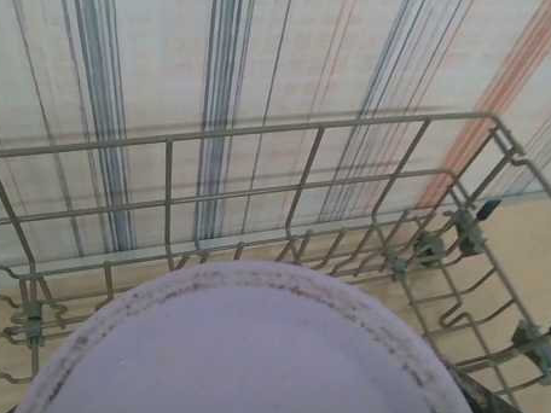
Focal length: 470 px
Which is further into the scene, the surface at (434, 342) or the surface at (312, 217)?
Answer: The surface at (312, 217) is the farther one.
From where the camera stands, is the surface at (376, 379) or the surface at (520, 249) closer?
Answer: The surface at (376, 379), by the look of it.
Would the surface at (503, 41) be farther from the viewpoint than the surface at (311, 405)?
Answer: yes
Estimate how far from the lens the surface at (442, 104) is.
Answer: About 43.3 cm from the camera.
